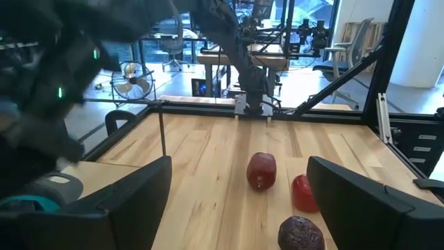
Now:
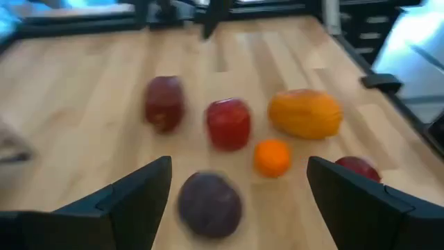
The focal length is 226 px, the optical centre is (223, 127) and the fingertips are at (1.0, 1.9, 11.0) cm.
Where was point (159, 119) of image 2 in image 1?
[259, 180]
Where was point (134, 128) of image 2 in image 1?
[236, 185]
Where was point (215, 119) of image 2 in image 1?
[300, 186]
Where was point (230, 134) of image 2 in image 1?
[311, 199]
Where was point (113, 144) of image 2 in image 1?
[222, 193]
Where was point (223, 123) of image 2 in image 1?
[308, 189]
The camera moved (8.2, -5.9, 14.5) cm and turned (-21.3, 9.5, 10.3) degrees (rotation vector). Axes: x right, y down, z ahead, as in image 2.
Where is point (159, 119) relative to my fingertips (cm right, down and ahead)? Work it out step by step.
Match in image 1: (259, 180)
Lens distortion: small
Corrected for the turn = (259, 180) rotated by (21.3, -9.5, -10.3) degrees = (222, 91)
Disparity in x = 222 - 159 = 63 px
Pixels from centre = 222 - 223 = -1 px
Depth = (focal length * move right - pixels from centre * move ahead) / disparity = (226 * 8.2 - (-1) * 14.5) / 63 = (1853.2 - (-14.5)) / 63 = 1867.7 / 63 = 29.6 cm
Right of the camera = (x - centre x) * depth / focal length = (159 - 223) * 29.6 / 226 = -8.4 cm
Down from the camera = (y - centre y) * depth / focal length = (119 - 127) * 29.6 / 226 = -1.0 cm
From the fingertips = (right, down, depth) - fingertips = (-8.4, -1.0, 29.6) - (1.0, 1.9, 11.0) = (-9.4, -2.9, 18.6) cm
Between the fingers? no
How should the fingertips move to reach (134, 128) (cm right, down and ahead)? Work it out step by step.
Match in image 1: (236, 185)
Lens distortion: small
Corrected for the turn = (236, 185) rotated by (21.3, -9.5, -10.3) degrees = (201, 100)
Disparity in x = 201 - 134 = 67 px
Pixels from centre = 201 - 223 = -22 px
Depth = (focal length * move right - pixels from centre * move ahead) / disparity = (226 * 8.2 - (-22) * 14.5) / 67 = (1853.2 - (-319)) / 67 = 2172.2 / 67 = 32.4 cm
Right of the camera = (x - centre x) * depth / focal length = (134 - 223) * 32.4 / 226 = -12.8 cm
Down from the camera = (y - centre y) * depth / focal length = (128 - 127) * 32.4 / 226 = 0.1 cm
From the fingertips = (right, down, depth) - fingertips = (-12.8, 0.1, 32.4) - (1.0, 1.9, 11.0) = (-13.8, -1.8, 21.4) cm
Between the fingers? no
